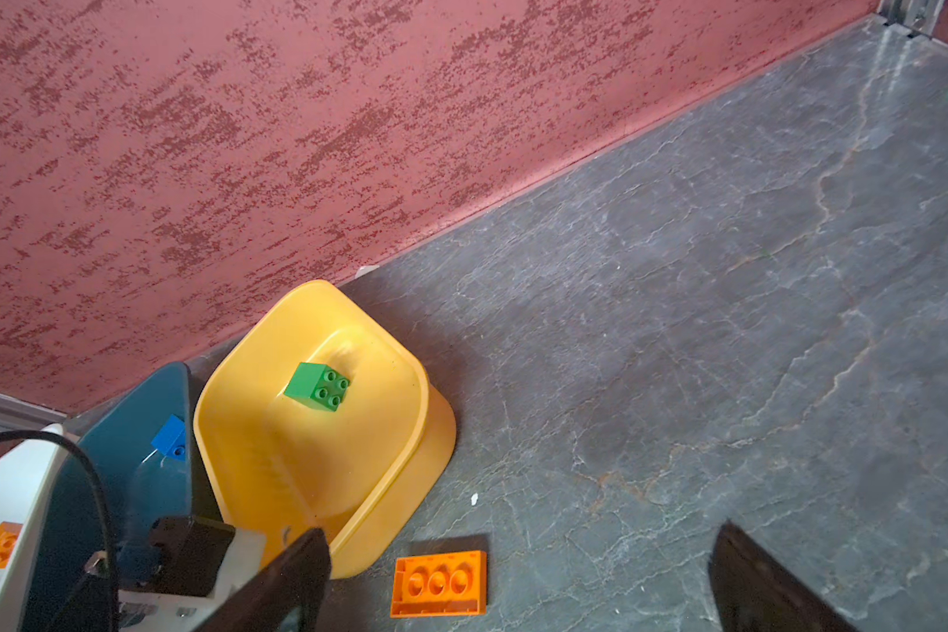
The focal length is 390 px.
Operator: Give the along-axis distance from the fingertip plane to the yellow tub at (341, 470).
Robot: ~0.187 m
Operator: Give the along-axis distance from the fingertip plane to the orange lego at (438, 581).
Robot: ~0.097 m
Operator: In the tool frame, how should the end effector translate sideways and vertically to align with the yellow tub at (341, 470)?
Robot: Left by 0.144 m and down by 0.164 m
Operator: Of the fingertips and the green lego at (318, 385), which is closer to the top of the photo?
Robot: The green lego at (318, 385)
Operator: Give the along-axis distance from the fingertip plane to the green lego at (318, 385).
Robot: ~0.234 m
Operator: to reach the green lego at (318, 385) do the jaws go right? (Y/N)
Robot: N
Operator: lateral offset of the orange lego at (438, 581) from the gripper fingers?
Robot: Left by 0.048 m
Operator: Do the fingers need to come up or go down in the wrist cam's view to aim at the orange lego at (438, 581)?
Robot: Down
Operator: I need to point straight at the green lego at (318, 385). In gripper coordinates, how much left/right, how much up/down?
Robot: Left by 0.173 m and down by 0.115 m
